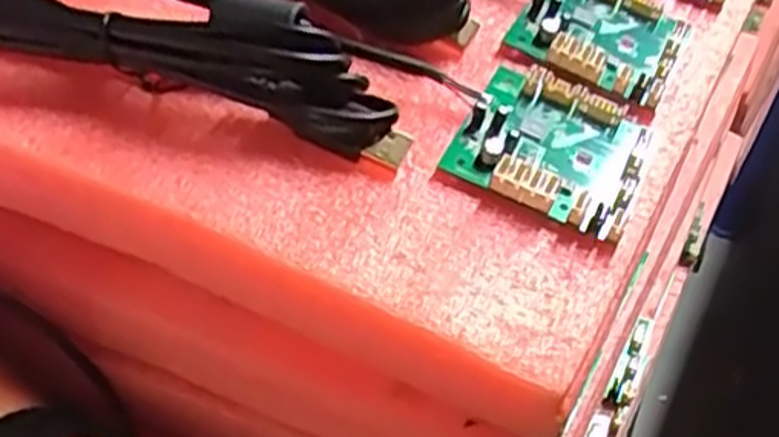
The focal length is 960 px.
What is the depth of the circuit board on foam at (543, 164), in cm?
30.3
